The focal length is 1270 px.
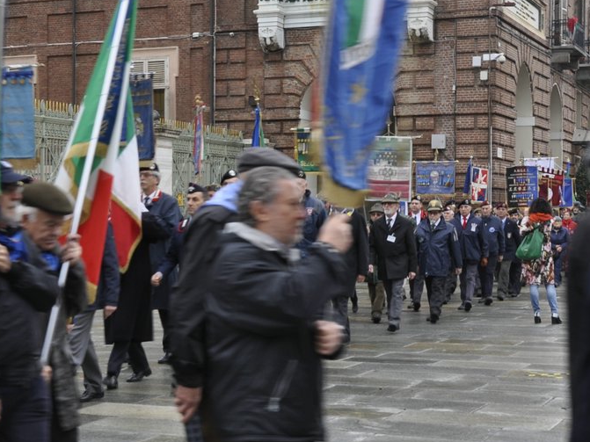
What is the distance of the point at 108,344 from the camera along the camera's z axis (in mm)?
12579

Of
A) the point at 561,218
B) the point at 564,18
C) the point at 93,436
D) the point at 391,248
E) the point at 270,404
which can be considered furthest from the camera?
the point at 564,18

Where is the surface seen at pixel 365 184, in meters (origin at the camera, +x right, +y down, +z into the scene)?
(0.26, -0.14, 4.80)

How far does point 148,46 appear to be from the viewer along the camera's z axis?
99.1 ft

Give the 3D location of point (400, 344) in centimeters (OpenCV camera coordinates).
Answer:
(125, 148, 1550)

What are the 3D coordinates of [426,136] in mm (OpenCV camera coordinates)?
(2881, -1860, 28763)

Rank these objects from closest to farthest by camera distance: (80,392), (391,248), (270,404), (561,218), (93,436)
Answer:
(270,404), (93,436), (80,392), (391,248), (561,218)

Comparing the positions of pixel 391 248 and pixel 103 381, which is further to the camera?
pixel 391 248

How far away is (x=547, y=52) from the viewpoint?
113 ft

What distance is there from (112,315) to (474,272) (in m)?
12.4

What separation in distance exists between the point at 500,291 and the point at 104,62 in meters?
19.6

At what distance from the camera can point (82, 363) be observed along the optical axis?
9.73 metres

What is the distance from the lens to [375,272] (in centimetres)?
1819

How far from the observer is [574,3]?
4054 centimetres

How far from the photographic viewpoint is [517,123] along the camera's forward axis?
33.7 metres

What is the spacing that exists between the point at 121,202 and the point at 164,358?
4641mm

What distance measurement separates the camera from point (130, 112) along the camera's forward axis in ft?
24.7

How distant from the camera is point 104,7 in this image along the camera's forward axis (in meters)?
30.1

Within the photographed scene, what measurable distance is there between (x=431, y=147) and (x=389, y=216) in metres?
11.1

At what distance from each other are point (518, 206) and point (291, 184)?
84.5 feet

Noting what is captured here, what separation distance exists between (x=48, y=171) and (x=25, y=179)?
17.6 metres

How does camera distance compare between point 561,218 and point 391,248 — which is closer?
point 391,248

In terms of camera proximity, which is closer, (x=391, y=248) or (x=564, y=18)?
(x=391, y=248)
